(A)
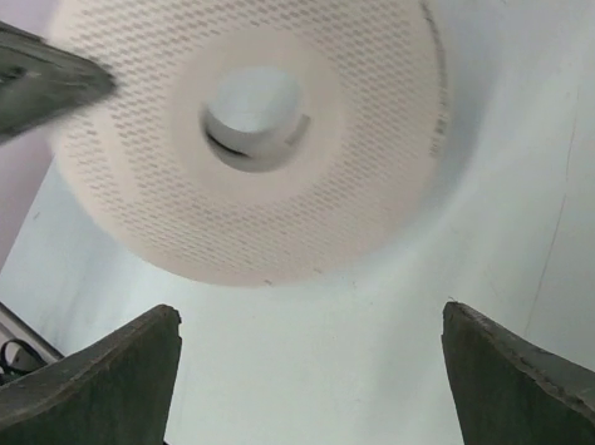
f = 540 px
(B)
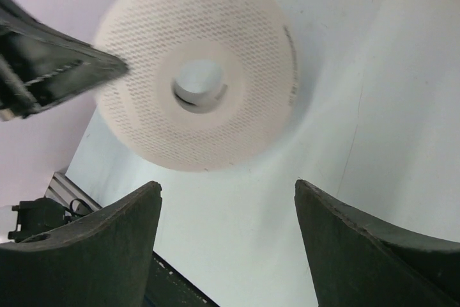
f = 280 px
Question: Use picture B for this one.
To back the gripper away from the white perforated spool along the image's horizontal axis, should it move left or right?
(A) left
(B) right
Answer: B

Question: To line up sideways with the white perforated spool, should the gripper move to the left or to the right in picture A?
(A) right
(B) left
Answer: B

